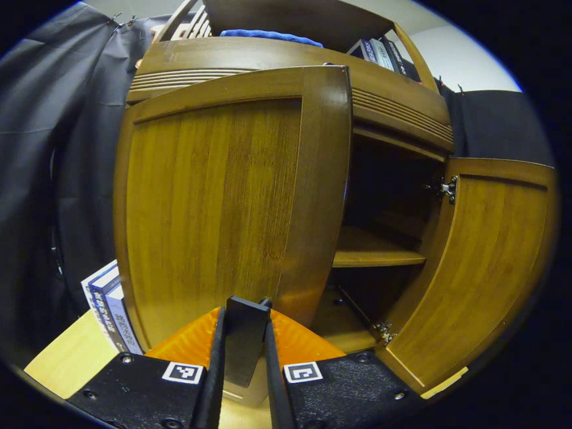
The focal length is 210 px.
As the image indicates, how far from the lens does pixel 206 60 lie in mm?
194

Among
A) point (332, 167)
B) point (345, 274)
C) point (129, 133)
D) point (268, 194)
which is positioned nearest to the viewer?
point (332, 167)

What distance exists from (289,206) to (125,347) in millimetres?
470

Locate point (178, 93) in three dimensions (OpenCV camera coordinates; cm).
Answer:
(-9.2, -12.9, 14.4)

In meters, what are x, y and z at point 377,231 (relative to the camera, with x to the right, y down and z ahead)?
(0.246, 0.051, 0.524)

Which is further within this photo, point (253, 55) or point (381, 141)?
point (381, 141)

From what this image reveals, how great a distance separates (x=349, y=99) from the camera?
0.108 metres

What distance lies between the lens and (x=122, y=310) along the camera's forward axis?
0.234m

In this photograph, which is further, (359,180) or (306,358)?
(359,180)

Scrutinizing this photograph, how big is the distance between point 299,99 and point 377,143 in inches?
8.82

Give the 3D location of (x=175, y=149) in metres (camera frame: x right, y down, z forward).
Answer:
(-0.094, -0.066, 0.158)

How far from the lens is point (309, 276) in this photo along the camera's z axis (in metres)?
0.132

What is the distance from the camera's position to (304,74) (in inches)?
4.44

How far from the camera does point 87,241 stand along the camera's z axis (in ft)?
1.358

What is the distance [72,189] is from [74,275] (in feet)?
0.997

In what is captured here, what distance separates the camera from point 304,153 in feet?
0.405

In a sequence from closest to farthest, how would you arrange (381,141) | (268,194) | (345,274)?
(268,194)
(381,141)
(345,274)

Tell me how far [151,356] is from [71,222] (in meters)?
0.611

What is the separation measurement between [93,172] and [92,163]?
0.099 feet

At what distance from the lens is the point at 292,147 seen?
0.130m

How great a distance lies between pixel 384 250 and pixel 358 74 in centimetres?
34.6

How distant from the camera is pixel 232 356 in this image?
4.69 inches
